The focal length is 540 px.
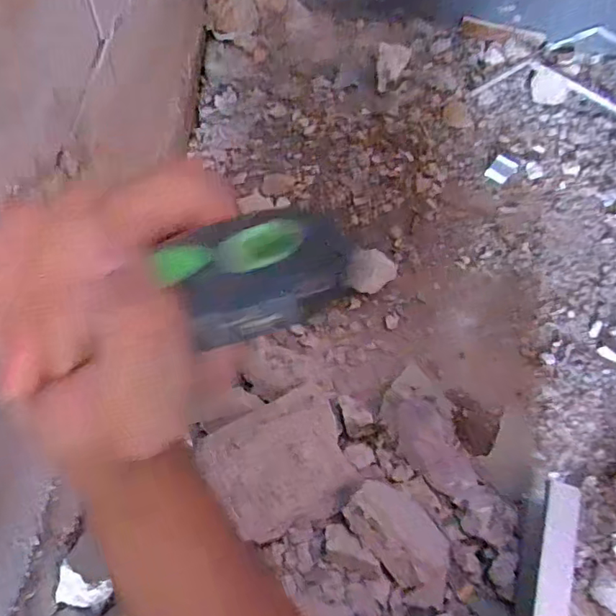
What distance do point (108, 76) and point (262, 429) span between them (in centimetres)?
40.8

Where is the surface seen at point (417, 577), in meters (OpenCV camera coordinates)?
(0.123, 0.305, 0.610)

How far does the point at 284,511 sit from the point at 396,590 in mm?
153

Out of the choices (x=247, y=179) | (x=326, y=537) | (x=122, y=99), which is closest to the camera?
(x=122, y=99)

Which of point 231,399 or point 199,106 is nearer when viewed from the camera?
point 231,399

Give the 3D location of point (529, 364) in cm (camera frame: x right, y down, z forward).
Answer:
(32.3, 8.4, 81.3)

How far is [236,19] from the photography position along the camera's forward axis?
0.923m

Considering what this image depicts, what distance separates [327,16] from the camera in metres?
1.043

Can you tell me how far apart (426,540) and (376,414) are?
15.9 cm

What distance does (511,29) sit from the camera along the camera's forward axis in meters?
1.029

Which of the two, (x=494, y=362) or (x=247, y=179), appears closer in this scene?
(x=494, y=362)

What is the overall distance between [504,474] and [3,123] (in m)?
0.664

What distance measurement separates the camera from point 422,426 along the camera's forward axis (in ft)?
2.309

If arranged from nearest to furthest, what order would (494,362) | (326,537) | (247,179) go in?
1. (326,537)
2. (494,362)
3. (247,179)

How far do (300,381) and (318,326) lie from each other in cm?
9.9

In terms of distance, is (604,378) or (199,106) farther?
(199,106)

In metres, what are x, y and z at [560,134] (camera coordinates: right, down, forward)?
(0.451, -0.310, 1.015)

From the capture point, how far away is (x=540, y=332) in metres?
0.831

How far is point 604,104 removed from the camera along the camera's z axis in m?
1.006

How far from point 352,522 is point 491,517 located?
173 mm

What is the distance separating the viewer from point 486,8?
1.004 metres

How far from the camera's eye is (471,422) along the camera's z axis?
744 millimetres

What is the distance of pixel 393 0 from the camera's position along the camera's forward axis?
1.003 meters
